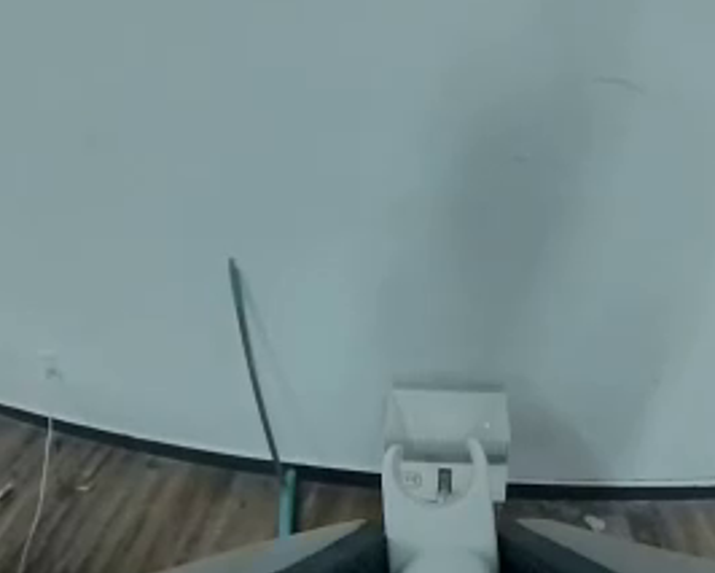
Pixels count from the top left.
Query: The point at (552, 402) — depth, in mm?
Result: 928 millimeters
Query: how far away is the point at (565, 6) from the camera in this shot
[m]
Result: 0.577 meters
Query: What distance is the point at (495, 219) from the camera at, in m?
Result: 0.772 meters
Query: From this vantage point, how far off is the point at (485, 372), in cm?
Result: 93.3 centimeters
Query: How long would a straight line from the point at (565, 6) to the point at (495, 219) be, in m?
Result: 0.414 meters
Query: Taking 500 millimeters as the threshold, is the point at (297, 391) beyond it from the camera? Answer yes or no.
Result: yes
